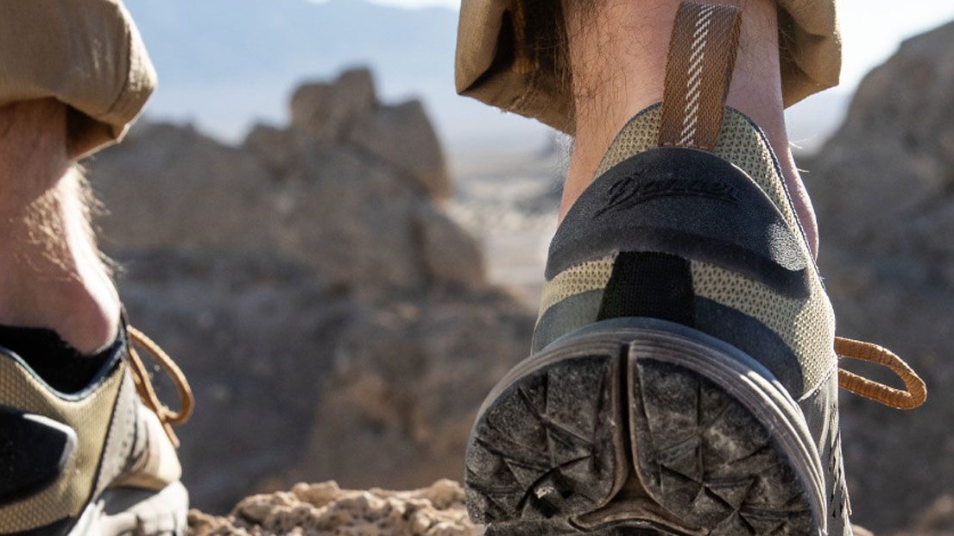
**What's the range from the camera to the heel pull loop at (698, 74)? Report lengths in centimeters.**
Its depth is about 77.1 centimeters.

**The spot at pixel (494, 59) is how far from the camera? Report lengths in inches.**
Estimated at 33.4 inches.

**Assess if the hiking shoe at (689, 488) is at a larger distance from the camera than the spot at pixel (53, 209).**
no

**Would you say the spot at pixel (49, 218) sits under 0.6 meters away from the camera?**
no

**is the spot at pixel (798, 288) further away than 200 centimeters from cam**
no

